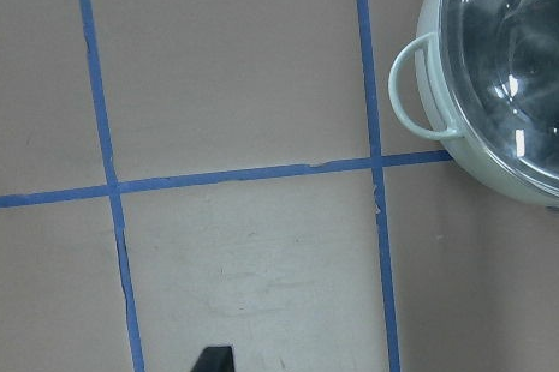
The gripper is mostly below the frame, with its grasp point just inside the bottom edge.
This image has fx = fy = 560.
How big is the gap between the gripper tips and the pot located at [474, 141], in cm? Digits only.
22.7
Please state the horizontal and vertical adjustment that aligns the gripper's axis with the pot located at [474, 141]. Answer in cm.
5.5 to the right; 4.8 up
